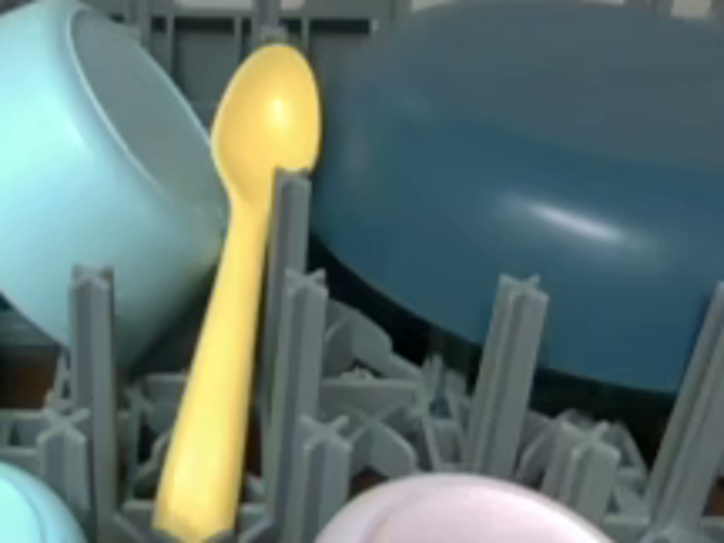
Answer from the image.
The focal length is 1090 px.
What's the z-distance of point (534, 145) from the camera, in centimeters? 31.9 cm
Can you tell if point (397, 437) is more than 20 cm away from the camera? Yes
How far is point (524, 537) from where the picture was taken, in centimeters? 17.6 cm
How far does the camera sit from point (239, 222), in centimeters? 32.6 cm
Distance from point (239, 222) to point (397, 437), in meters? 0.079 m
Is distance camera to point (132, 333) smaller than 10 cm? No
